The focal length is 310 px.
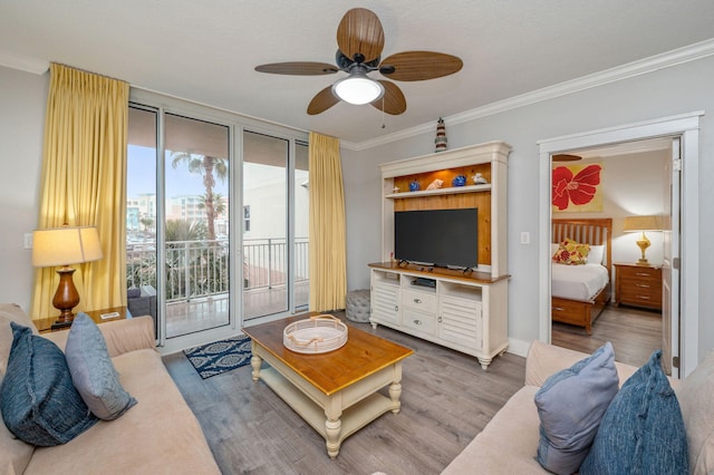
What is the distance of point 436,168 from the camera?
11.1 feet

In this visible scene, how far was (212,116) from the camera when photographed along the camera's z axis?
3312mm

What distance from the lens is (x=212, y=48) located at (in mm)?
2178

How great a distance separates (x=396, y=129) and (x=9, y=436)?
4002 mm

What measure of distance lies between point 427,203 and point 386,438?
8.71 feet

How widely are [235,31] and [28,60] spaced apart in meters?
1.73

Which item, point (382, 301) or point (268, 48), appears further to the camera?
point (382, 301)

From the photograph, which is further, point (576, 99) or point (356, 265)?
point (356, 265)

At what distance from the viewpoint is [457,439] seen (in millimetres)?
1850

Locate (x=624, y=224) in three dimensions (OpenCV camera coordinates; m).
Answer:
(4.23, -0.20, 4.84)

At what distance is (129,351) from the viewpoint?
2043 millimetres

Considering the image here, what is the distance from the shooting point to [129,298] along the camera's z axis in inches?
115

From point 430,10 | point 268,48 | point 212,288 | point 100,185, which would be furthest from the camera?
point 212,288

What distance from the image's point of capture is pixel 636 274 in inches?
177

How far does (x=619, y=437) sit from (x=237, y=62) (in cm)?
295

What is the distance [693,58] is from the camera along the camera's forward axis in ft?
7.13

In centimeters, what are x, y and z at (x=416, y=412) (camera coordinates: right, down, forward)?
(41, 121, 212)

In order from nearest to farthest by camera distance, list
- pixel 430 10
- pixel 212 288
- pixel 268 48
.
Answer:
pixel 430 10, pixel 268 48, pixel 212 288

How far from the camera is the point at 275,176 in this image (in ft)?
13.3

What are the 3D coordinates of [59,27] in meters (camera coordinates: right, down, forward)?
(-1.90, -1.34, 1.95)

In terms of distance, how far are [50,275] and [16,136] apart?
3.57 feet

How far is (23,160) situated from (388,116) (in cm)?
324

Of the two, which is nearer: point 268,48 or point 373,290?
point 268,48
